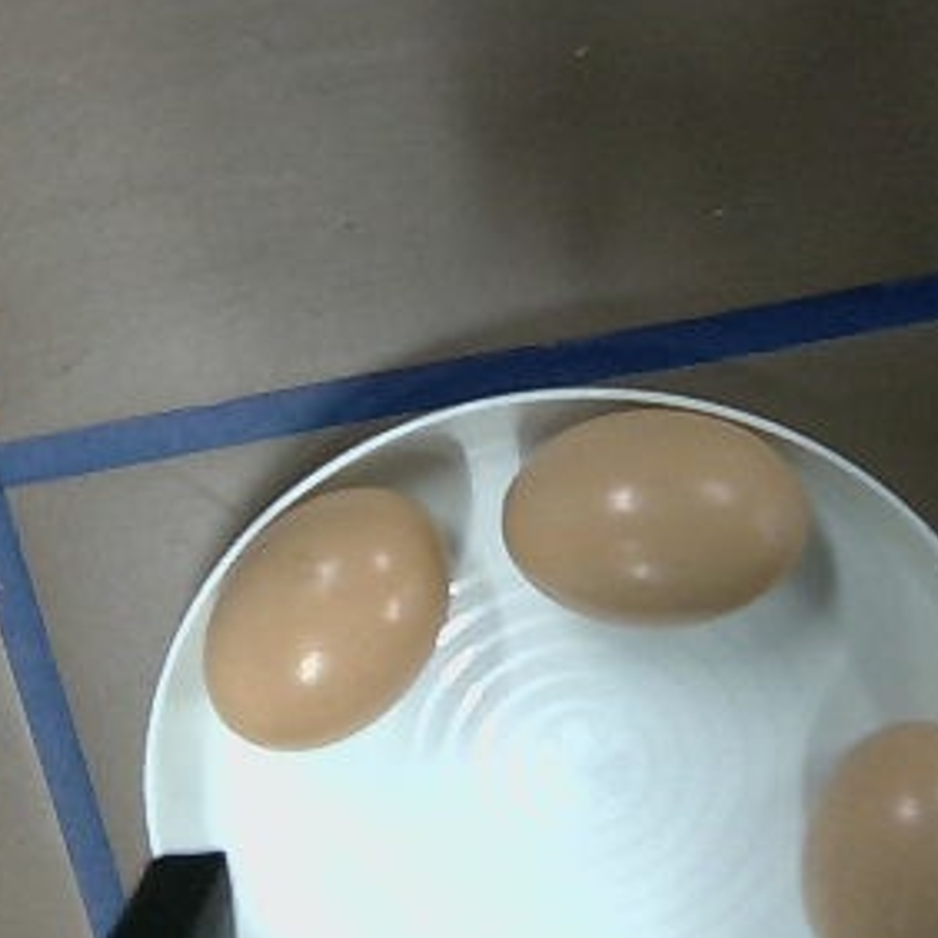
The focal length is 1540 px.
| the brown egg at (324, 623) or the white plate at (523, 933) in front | The brown egg. |
